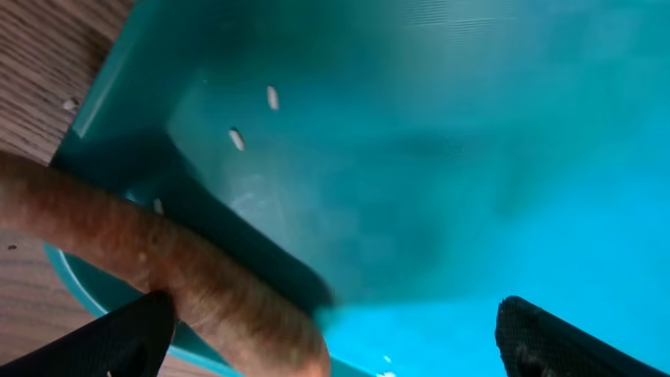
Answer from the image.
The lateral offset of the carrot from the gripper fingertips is 2 centimetres left.
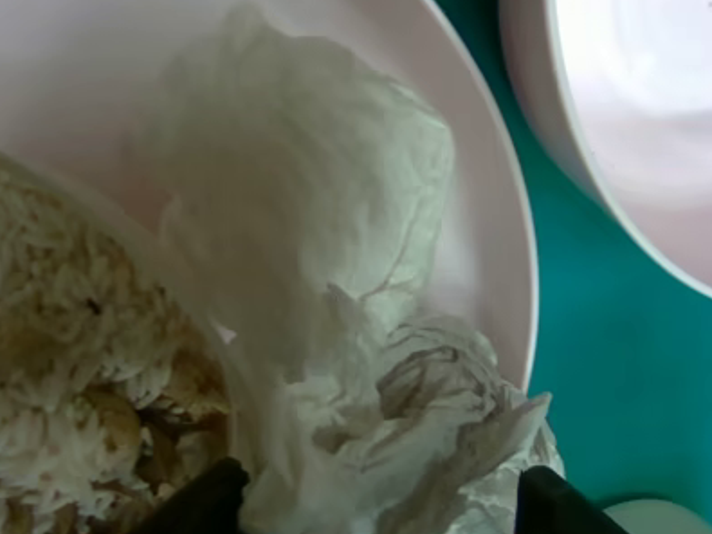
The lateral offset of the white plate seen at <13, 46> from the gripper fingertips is 7 centimetres left.
